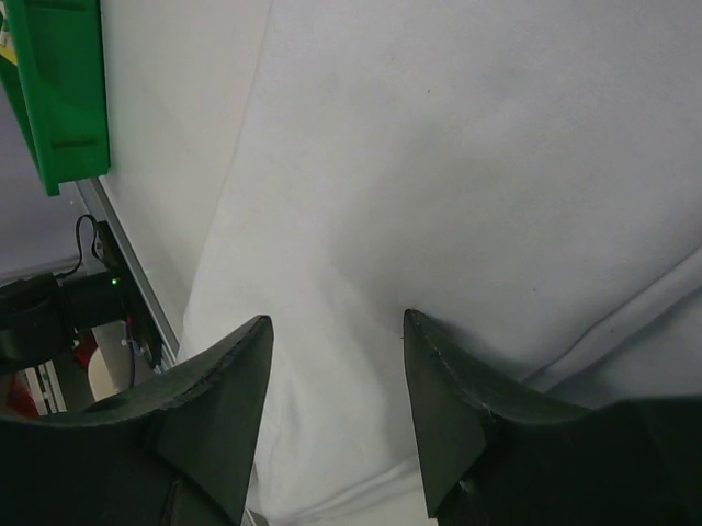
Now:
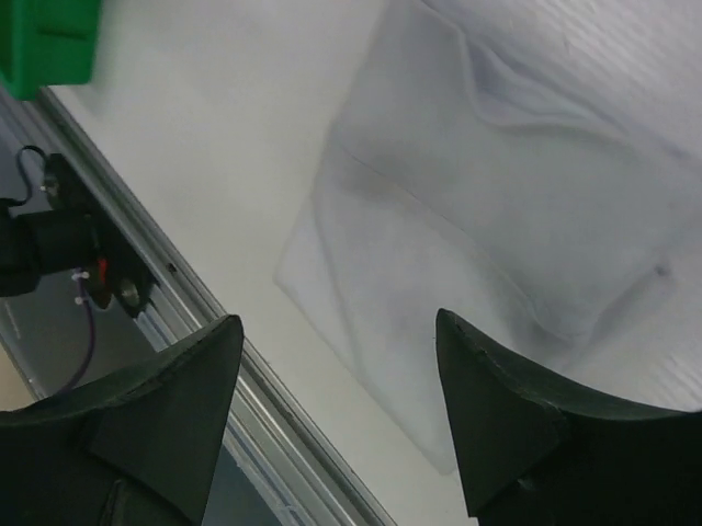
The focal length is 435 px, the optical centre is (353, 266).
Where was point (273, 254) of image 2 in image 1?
hidden
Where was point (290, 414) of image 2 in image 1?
hidden
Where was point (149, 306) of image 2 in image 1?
[162, 360]
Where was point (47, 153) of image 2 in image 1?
[97, 221]
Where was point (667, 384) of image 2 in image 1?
out of view
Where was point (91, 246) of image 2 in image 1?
[116, 305]
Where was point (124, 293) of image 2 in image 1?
[143, 345]
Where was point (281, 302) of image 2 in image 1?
hidden
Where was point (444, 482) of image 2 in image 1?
out of view
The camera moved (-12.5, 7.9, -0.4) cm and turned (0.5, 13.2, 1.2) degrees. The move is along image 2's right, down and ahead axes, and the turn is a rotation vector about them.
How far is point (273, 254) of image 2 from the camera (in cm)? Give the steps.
Same point in image 1: hidden, so can't triangulate
Depth ≈ 30.9 cm
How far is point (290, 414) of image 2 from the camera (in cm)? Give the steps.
Same point in image 1: hidden, so can't triangulate
Depth ≈ 35.0 cm
